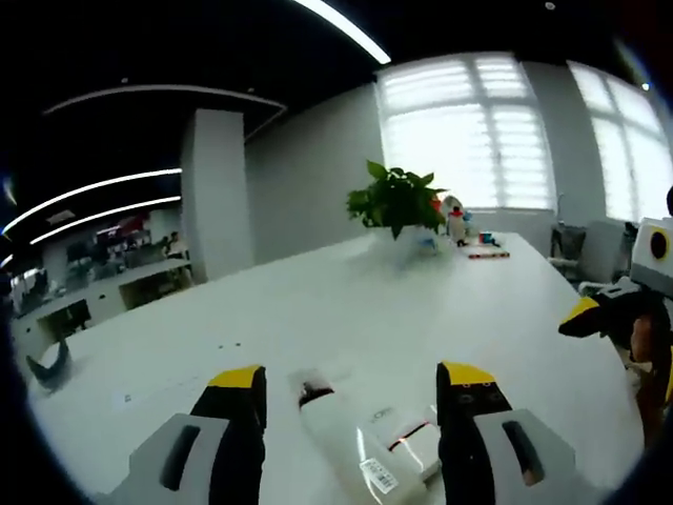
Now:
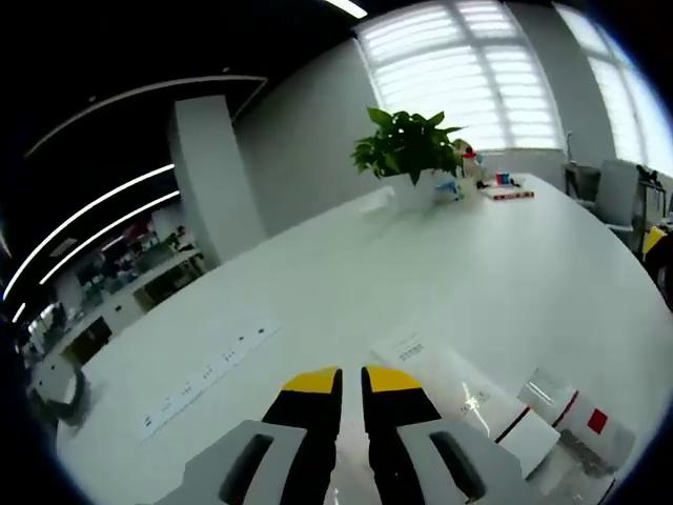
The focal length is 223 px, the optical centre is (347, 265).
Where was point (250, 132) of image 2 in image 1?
[259, 154]
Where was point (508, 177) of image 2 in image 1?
[490, 236]
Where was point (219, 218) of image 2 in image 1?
[214, 233]
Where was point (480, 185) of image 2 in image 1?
[460, 243]
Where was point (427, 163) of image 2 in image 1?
[410, 220]
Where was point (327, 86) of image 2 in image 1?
[339, 125]
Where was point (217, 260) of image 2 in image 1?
[204, 276]
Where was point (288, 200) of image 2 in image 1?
[283, 229]
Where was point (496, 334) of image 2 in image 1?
[425, 375]
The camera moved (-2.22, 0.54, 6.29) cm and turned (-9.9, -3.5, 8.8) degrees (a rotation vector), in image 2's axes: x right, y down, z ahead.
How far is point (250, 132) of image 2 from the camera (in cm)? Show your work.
In image 1: (259, 154)
Lens distortion: too large to triangulate
Depth by eye ~ 274.1 cm
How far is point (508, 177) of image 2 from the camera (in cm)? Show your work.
In image 1: (490, 236)
Lens distortion: too large to triangulate
Depth by eye ~ 74.5 cm
